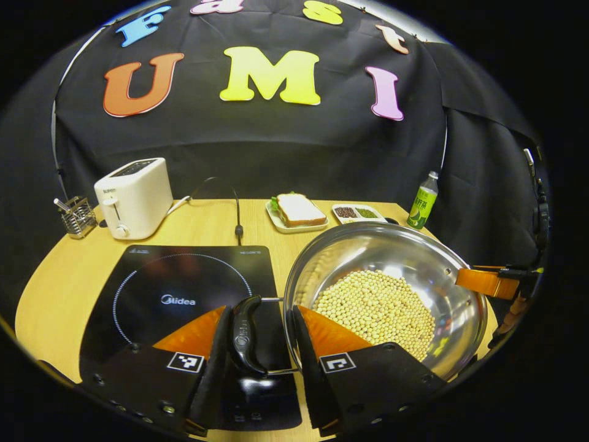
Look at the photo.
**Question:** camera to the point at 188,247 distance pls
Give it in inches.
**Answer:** I'd say 12.0 inches.

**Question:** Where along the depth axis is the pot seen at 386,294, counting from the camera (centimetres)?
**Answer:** Close to 23.6 centimetres.

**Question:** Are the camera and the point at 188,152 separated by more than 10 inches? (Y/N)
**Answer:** Y

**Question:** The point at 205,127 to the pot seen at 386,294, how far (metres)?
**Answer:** Straight line: 0.684 metres.

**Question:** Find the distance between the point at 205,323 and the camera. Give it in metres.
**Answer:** 0.103 metres.

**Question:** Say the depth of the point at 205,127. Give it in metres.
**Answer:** 0.526 metres or so.

